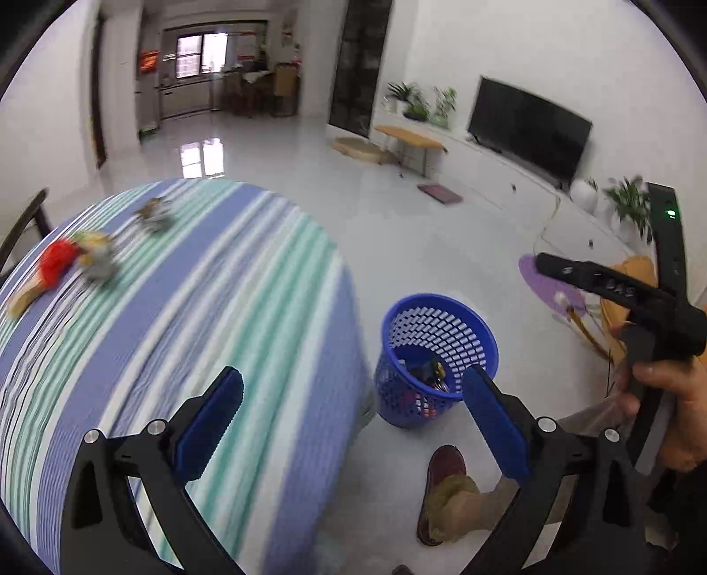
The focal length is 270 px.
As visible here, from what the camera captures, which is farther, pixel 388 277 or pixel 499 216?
pixel 499 216

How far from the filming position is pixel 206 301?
22.5cm

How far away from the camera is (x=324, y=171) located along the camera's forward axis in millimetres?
1721

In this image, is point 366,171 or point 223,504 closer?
point 223,504

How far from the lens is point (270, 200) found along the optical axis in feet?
1.232

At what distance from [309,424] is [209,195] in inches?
15.25

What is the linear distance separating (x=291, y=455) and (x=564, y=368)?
111.4cm

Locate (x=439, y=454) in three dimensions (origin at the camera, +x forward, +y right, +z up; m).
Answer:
(0.549, 0.210, -0.381)

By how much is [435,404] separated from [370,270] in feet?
2.169

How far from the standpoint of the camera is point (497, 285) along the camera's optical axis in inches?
43.22

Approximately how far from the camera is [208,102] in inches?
141.25

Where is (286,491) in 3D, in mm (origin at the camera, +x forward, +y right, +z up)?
(129, -40, -118)

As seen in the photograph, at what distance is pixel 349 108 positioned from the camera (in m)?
2.310

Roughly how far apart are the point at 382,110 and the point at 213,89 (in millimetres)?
3900

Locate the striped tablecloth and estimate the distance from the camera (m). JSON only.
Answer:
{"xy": [230, 310], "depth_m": 0.223}

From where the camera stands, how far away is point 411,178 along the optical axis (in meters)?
1.840

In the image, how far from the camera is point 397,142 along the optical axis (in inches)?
79.21
